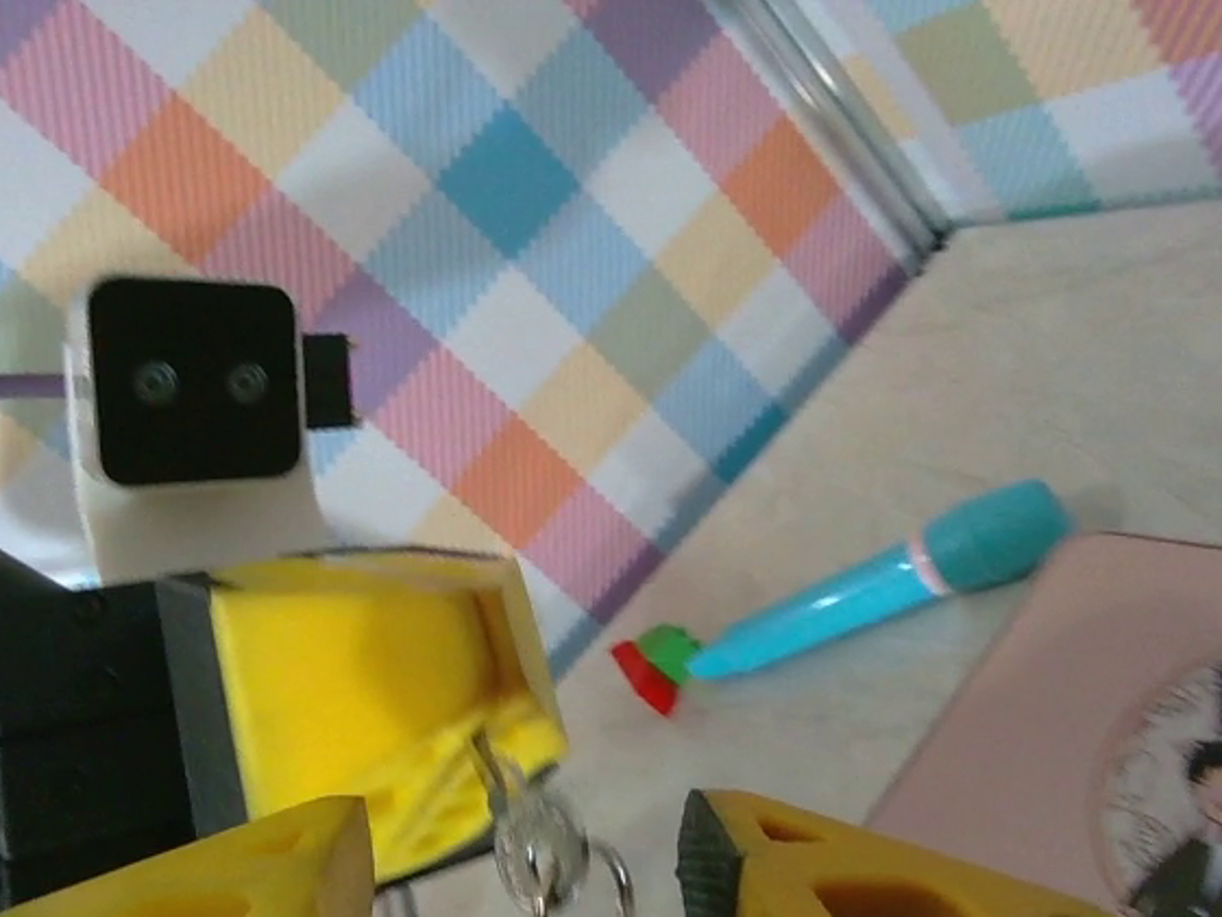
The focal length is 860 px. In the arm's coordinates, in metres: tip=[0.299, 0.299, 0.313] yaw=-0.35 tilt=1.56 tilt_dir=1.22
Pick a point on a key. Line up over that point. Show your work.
Key: pixel (489, 765)
Going straight down, the gripper lands: below the image
Gap right in the image ≈ -0.007 m
Gap up in the image ≈ 0.017 m
Image right, in the arm's axes = (cos(yaw), sin(yaw)) = (cos(-0.35), sin(-0.35)) = (0.939, -0.343)
Image up, in the arm's axes = (-sin(yaw), cos(yaw)) = (0.343, 0.939)
Move = gap right * image right + gap up * image up = -0.007 * (0.939, -0.343) + 0.017 * (0.343, 0.939) = (-0.001, 0.018) m
New position = tip + move = (0.299, 0.299) + (-0.001, 0.018) = (0.298, 0.317) m
Length of the move = sqrt((-0.001)^2 + 0.018^2) = 0.018 m
Lined up before moving (within 0.02 m)? 0.018 < 0.02, so yes
